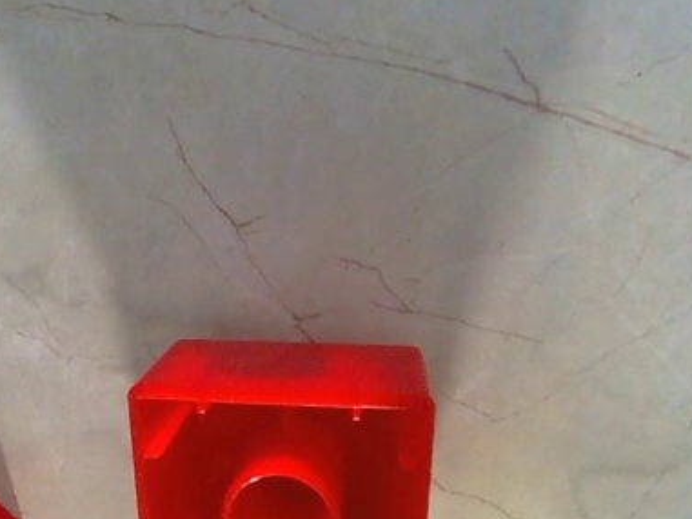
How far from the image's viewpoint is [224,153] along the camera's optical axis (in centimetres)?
9.2

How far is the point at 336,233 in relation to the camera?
0.304 feet

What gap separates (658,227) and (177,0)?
0.065 meters

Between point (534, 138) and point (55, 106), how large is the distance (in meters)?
0.061

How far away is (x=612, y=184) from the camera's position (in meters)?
0.090

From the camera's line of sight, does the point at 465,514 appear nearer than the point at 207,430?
No

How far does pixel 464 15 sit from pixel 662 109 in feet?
0.083

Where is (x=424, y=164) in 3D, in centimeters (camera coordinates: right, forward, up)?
(0.9, 9.1, 1.2)

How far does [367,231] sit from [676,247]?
0.121ft

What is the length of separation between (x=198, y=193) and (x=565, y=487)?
62 millimetres

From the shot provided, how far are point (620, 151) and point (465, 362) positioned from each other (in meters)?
0.031

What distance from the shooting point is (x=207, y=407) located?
7.5 centimetres

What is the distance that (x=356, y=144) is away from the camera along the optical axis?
0.091 meters

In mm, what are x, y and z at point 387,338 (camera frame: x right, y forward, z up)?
(5, 95, -11)

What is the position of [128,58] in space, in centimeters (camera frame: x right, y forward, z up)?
(-2.8, 9.1, 2.6)

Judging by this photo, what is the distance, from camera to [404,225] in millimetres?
92

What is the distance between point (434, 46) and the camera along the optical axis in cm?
8.8

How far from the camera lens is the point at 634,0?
86mm

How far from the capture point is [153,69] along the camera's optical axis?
0.298ft
